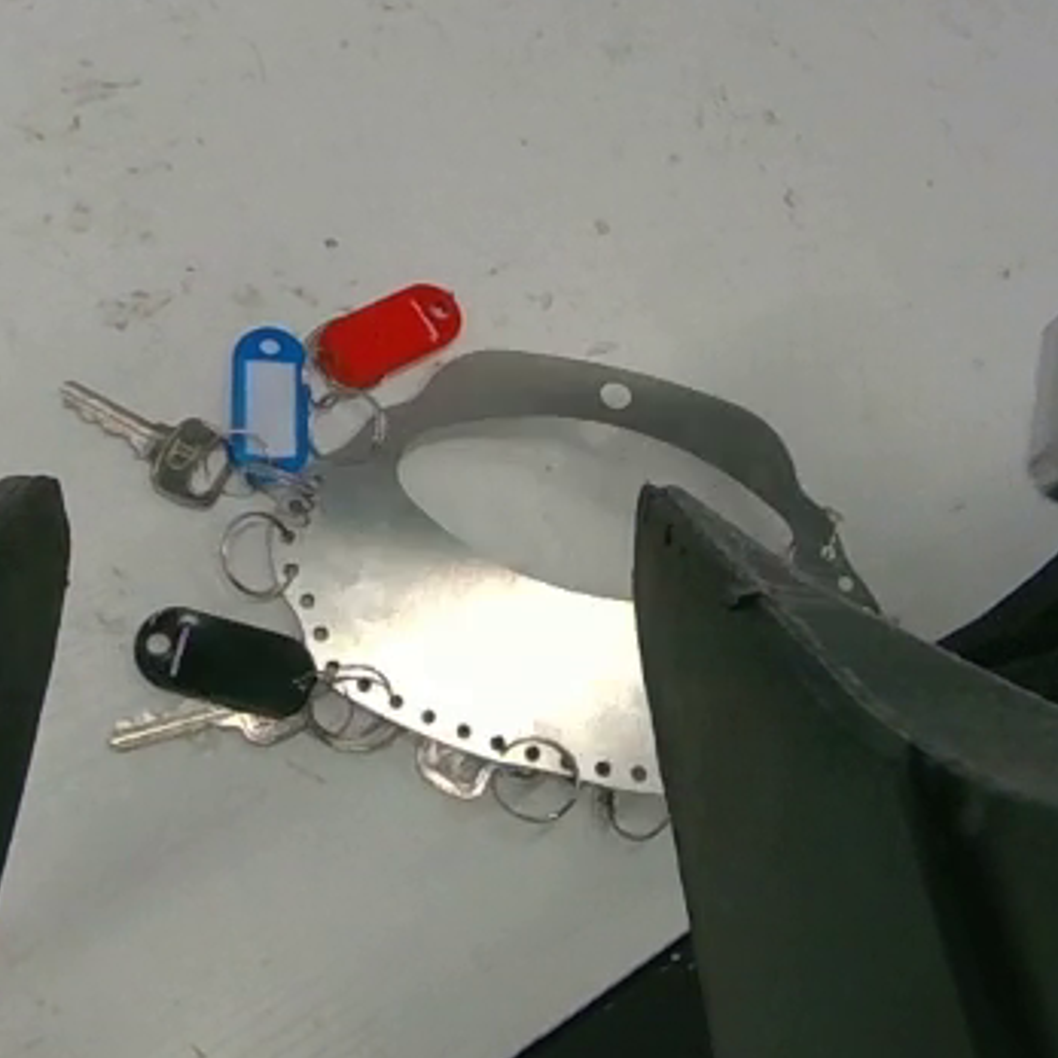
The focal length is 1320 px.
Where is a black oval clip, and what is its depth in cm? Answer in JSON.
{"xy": [214, 660], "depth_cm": 34.7}
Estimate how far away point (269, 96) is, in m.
0.43
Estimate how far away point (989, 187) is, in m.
0.50
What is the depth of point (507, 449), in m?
0.40
